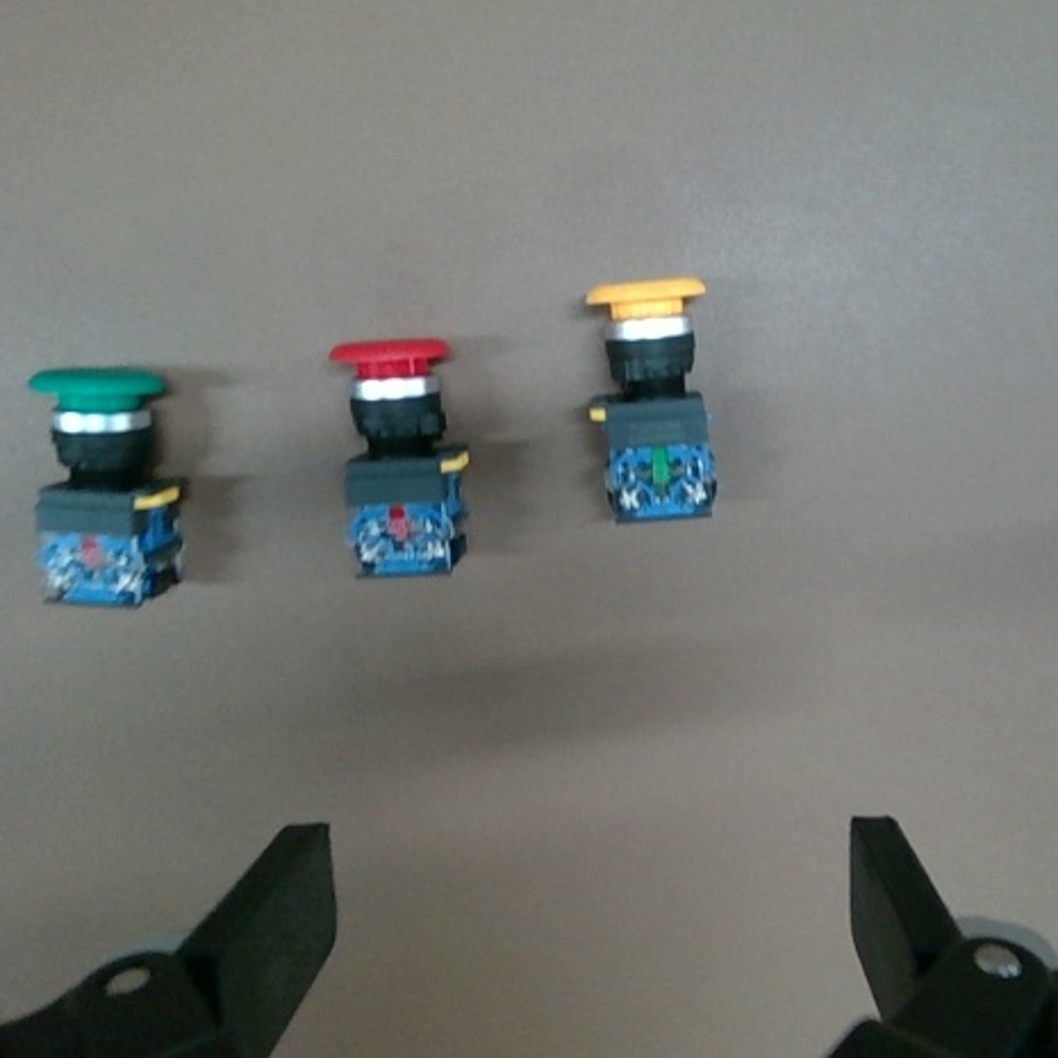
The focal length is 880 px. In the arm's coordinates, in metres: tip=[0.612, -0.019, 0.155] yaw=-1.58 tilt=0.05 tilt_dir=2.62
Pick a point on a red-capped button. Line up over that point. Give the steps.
Red-capped button: at (399, 358)
Going straight down, the gripper lands at: (625, 608)
Gap right in the picture ≈ -0.069 m
Gap up in the picture ≈ 0.090 m
Picture right, in the arm's axes = (cos(yaw), sin(yaw)) = (cos(-1.58), sin(-1.58)) = (-0.009, -1.000)
Picture up, in the arm's axes = (-sin(yaw), cos(yaw)) = (1.000, -0.009)
Move = gap right × picture right + gap up × picture up = -0.069 × (-0.009, -1.000) + 0.090 × (1.000, -0.009) = (0.091, 0.068) m
Target = tip + move = (0.612, -0.019) + (0.091, 0.068) = (0.703, 0.049) m
Distance to move = √(0.091² + 0.068²) = 0.114 m
Lined up to begin with (within 0.02 m)? 0.114 ≥ 0.02, so no
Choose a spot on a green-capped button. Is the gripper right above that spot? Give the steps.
Green-capped button: at (85, 387)
Going straight down, the gripper lands at: (625, 608)
Gap right in the picture ≈ -0.169 m
Gap up in the picture ≈ 0.082 m
Picture right, in the arm's axes = (cos(yaw), sin(yaw)) = (cos(-1.58), sin(-1.58)) = (-0.009, -1.000)
Picture up, in the arm's axes = (-sin(yaw), cos(yaw)) = (1.000, -0.009)
Move = gap right × picture right + gap up × picture up = -0.169 × (-0.009, -1.000) + 0.082 × (1.000, -0.009) = (0.084, 0.168) m
Target = tip + move = (0.612, -0.019) + (0.084, 0.168) = (0.696, 0.149) m
Distance to move = √(0.084² + 0.168²) = 0.188 m
Lined up (within 0.02 m)? 0.188 ≥ 0.02, so no
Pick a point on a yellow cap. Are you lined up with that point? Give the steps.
Yellow cap: at (635, 296)
Going straight down, the gripper lands at: (625, 608)
Gap right in the picture ≈ 0.006 m
Gap up in the picture ≈ 0.109 m
Picture right, in the arm's axes = (cos(yaw), sin(yaw)) = (cos(-1.58), sin(-1.58)) = (-0.009, -1.000)
Picture up, in the arm's axes = (-sin(yaw), cos(yaw)) = (1.000, -0.009)
Move = gap right × picture right + gap up × picture up = 0.006 × (-0.009, -1.000) + 0.109 × (1.000, -0.009) = (0.109, -0.007) m
Target = tip + move = (0.612, -0.019) + (0.109, -0.007) = (0.721, -0.026) m
Distance to move = √(0.109² + (-0.007)²) = 0.109 m
Lined up (within 0.02 m)? 0.109 ≥ 0.02, so no
